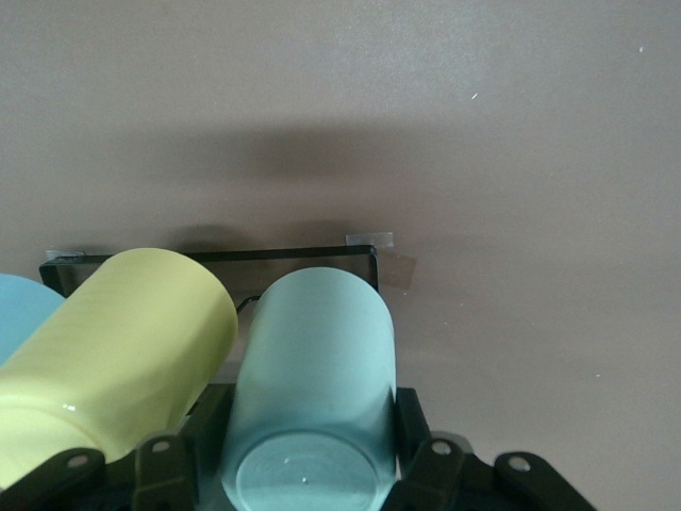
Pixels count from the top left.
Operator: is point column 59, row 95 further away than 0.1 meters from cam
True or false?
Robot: true
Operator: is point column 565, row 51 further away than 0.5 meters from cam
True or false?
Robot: false
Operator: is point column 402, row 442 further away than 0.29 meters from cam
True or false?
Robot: false
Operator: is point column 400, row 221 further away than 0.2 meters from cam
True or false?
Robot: true
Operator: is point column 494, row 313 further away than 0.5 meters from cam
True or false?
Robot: false
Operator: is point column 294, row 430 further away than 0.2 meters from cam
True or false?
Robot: false
